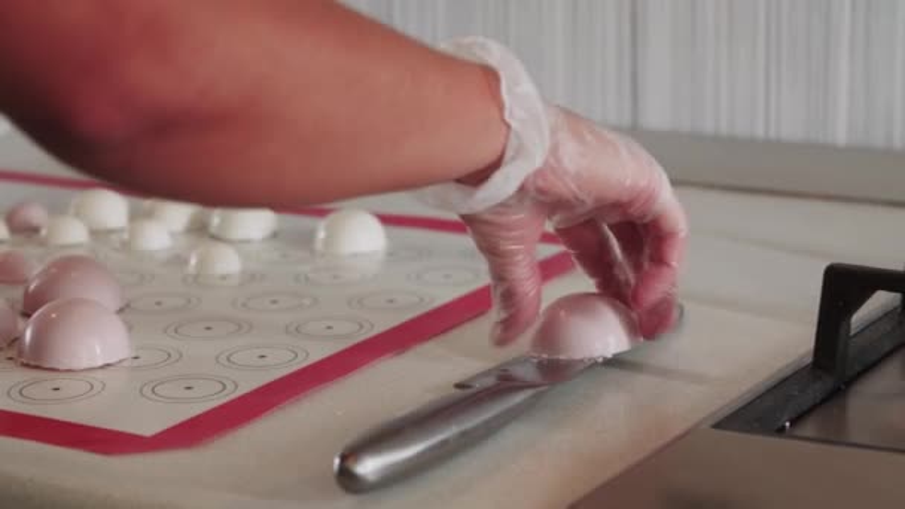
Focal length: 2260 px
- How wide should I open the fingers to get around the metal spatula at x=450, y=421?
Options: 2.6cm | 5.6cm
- 2.6cm
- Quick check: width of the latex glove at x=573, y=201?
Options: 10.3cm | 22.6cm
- 10.3cm
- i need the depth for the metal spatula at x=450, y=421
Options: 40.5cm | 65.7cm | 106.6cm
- 106.6cm
